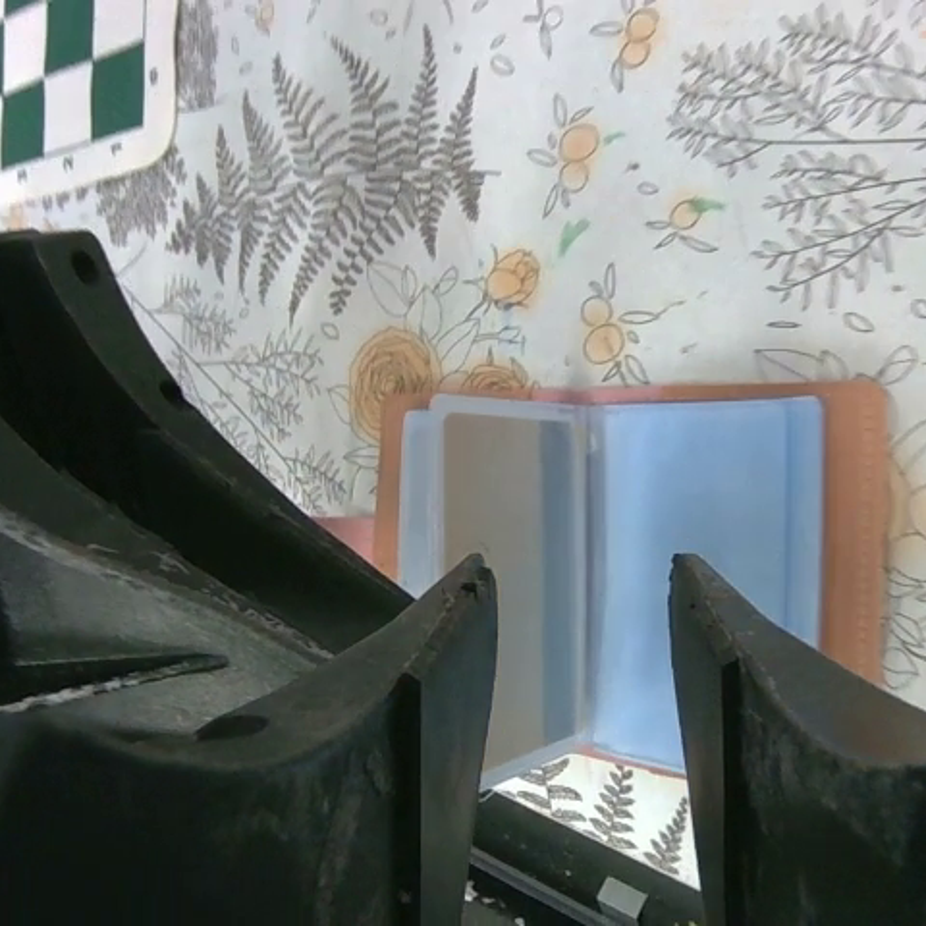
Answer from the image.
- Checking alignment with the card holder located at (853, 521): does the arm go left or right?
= right
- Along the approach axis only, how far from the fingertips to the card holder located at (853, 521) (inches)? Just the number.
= 1.6
